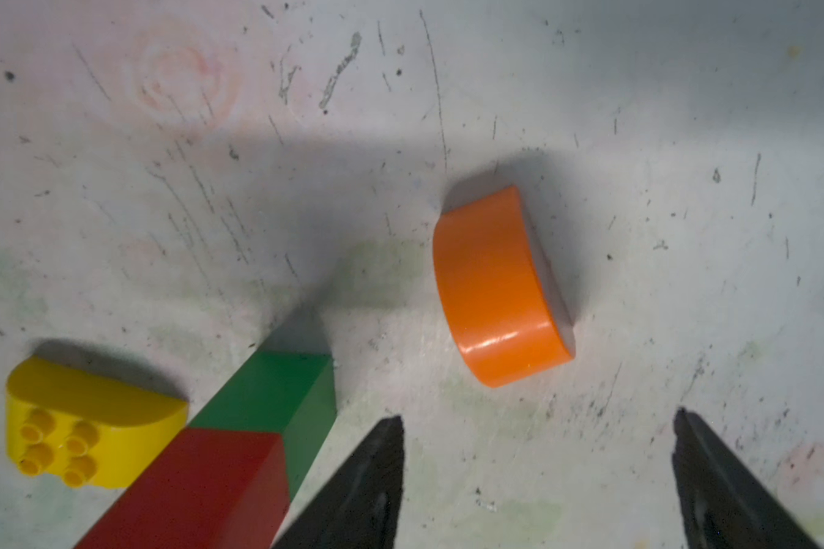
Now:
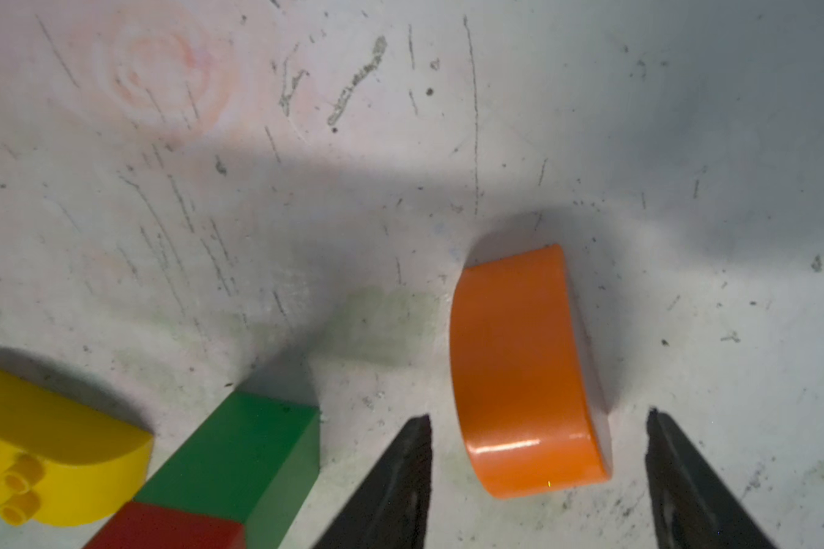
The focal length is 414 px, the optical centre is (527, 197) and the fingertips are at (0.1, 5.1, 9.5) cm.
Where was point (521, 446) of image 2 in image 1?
[502, 339]
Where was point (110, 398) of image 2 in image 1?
[147, 373]
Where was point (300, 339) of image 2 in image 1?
[310, 295]
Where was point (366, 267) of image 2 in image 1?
[361, 224]
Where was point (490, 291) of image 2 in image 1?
[462, 224]
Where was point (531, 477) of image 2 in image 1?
[514, 362]
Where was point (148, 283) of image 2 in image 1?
[177, 262]
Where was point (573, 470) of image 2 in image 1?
[545, 353]
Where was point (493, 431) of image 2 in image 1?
[479, 330]
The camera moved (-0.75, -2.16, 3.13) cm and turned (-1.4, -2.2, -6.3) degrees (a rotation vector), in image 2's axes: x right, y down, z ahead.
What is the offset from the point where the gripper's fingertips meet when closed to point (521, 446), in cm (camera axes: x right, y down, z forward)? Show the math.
In image 1: (502, 339)
Lens distortion: small
Corrected for the turn = (502, 339) rotated by (1.4, 2.2, 6.3) degrees = (503, 325)
Disparity in y = 325 − 446 = -121 px
Pixels from centre = 325 − 197 = 128 px
Depth = (focal length × move down − pixels from centre × move ahead) ÷ disparity = (414 × (-2.16) − 128 × 3.13) ÷ (-121) = (-894.24 − 400.64) ÷ (-121) = -1294.88 ÷ (-121) = 10.7 cm
Right of the camera ≈ -0.2 cm
Down from the camera ≈ 6.0 cm
Offset = (right, down, depth) − fingertips = (-0.2, 6.0, 10.7) − (0.1, 5.1, 9.5) = (-0.3, 0.9, 1.2) cm
Between the fingers? maybe
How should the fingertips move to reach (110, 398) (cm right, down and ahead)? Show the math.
In image 1: (147, 373)
Lens distortion: small
Corrected for the turn = (147, 373) rotated by (1.4, 2.2, 6.3) degrees = (163, 316)
Disparity in y = 316 − 398 = -82 px
Pixels from centre = 316 − 197 = 119 px
Depth = (focal length × move down − pixels from centre × move ahead) ÷ disparity = (414 × (-2.16) − 119 × 3.13) ÷ (-82) = (-894.24 − 372.47) ÷ (-82) = -1266.71 ÷ (-82) = 15.4 cm
Right of the camera ≈ -15.6 cm
Down from the camera ≈ 7.0 cm
Offset = (right, down, depth) − fingertips = (-15.6, 7.0, 15.4) − (0.1, 5.1, 9.5) = (-15.7, 1.9, 5.9) cm
Between the fingers? no
